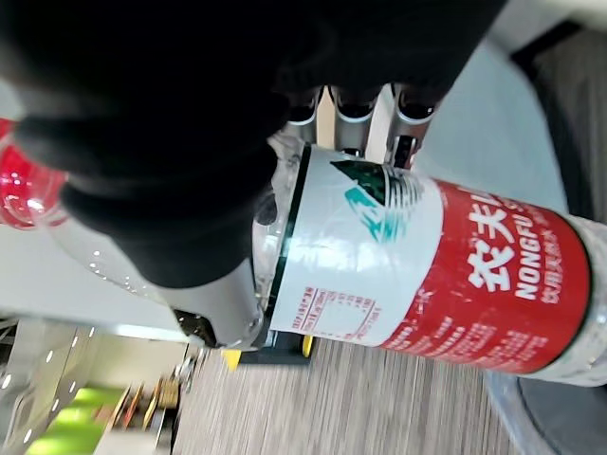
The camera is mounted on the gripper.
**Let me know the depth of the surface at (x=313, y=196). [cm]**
11.5cm

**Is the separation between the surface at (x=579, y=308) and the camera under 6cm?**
no

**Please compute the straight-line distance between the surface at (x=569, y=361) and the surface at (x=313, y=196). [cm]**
14.2cm

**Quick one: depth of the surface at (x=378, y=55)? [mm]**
66mm

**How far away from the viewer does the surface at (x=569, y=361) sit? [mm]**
137mm

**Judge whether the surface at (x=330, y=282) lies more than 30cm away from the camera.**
no

